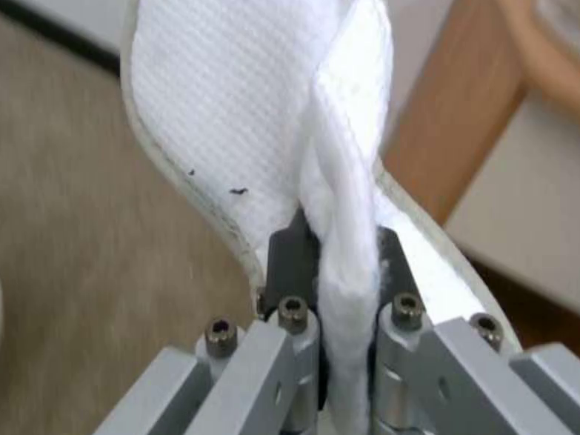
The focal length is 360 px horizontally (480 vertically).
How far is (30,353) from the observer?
0.487m

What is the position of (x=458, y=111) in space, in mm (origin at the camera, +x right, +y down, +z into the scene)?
(195, -92, 418)

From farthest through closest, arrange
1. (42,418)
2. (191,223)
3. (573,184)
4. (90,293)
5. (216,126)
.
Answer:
(191,223) > (90,293) > (42,418) > (573,184) > (216,126)

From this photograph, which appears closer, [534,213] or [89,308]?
[534,213]

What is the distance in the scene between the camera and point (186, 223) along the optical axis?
26.33 inches

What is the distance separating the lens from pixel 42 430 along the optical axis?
17.59 inches

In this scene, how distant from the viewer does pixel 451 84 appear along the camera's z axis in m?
0.467

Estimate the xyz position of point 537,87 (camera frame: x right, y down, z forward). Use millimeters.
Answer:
(207, -82, 302)

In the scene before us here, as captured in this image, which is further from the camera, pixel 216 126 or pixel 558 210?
pixel 558 210

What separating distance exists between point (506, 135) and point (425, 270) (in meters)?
0.262

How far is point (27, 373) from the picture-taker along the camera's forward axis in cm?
47.4

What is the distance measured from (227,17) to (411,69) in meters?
0.603

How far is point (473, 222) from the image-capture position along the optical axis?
393 millimetres

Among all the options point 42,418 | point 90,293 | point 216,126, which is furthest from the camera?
point 90,293

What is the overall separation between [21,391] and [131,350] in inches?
5.15

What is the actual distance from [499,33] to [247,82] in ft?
1.152

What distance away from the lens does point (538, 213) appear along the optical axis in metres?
0.364

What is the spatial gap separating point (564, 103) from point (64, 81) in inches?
33.06

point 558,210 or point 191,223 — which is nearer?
point 558,210

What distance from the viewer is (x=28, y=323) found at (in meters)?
0.505

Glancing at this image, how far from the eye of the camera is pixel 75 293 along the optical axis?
0.546 metres

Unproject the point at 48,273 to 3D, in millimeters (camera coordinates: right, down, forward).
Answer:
(-362, 63, 547)
